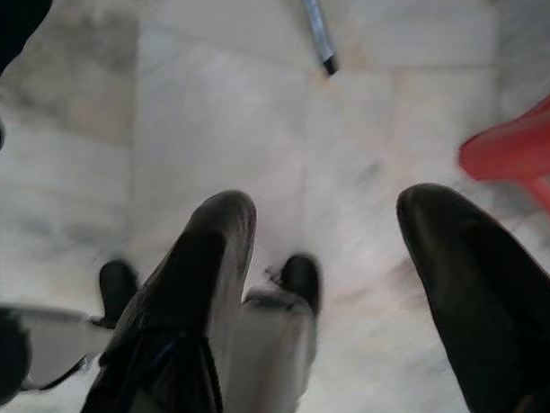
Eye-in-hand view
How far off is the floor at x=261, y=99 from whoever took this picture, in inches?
Maybe 25.4 in.
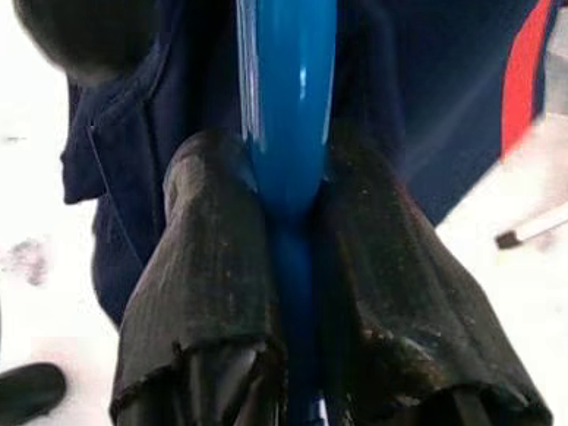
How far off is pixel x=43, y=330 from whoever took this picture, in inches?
Maybe 29.9 in.
